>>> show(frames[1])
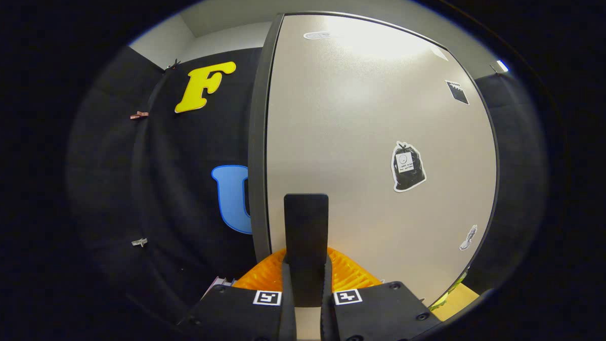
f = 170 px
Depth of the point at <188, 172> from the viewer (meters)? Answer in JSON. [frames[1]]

{"estimate_m": 0.519}

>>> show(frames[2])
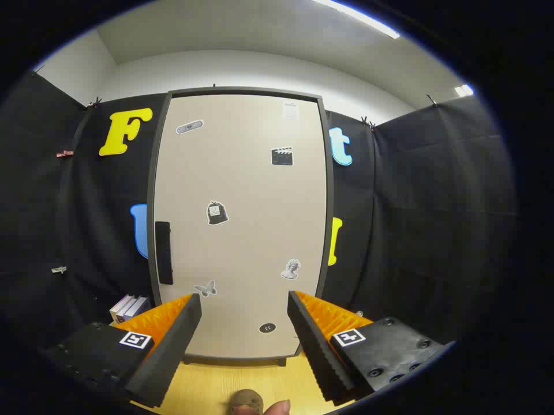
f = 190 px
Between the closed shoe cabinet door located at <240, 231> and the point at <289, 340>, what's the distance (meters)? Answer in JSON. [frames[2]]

{"estimate_m": 0.370}

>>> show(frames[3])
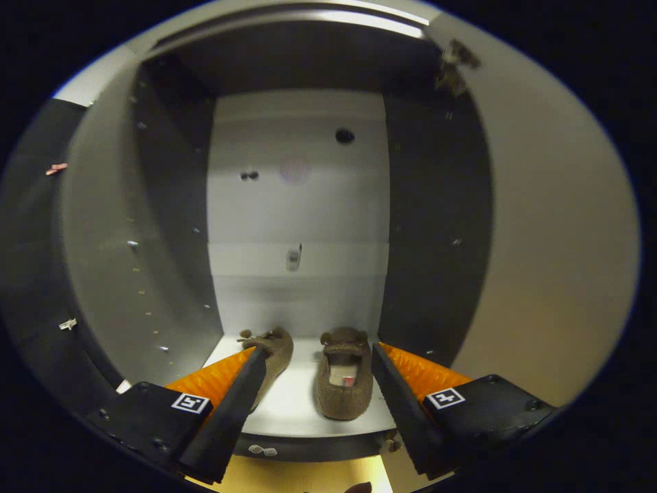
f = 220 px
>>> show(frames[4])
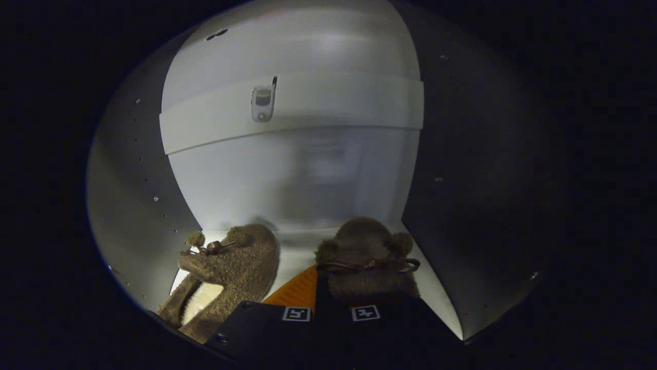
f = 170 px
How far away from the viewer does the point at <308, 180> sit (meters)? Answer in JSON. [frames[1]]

{"estimate_m": 0.142}

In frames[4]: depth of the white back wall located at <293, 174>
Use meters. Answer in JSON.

{"estimate_m": 0.189}

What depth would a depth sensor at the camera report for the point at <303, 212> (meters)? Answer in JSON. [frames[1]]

{"estimate_m": 0.109}

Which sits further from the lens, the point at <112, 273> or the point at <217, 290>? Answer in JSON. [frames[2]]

{"estimate": "point at <112, 273>"}

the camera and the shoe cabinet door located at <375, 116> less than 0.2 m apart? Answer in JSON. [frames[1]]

{"estimate": true}

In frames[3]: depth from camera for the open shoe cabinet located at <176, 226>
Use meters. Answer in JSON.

{"estimate_m": 0.270}

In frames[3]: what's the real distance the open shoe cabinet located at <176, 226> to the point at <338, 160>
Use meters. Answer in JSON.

{"estimate_m": 0.294}

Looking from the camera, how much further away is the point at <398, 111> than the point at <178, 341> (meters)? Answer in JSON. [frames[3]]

{"estimate_m": 0.043}

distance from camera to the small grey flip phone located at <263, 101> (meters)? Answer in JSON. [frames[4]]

{"estimate_m": 0.132}

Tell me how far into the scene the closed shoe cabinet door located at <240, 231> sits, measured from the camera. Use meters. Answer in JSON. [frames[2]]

{"estimate_m": 0.349}

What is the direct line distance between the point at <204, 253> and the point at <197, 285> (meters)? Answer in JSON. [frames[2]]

{"estimate_m": 0.085}

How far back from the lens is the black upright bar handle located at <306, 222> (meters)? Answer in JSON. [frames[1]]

{"estimate_m": 0.108}

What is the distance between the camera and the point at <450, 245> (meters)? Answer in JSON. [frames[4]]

{"estimate_m": 0.148}

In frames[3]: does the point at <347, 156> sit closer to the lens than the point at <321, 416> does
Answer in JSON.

{"estimate": false}

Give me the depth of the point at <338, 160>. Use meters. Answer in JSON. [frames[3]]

{"estimate_m": 0.370}

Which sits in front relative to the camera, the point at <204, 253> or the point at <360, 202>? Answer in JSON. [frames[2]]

{"estimate": "point at <204, 253>"}

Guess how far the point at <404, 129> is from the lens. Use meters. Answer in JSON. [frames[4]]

{"estimate_m": 0.167}

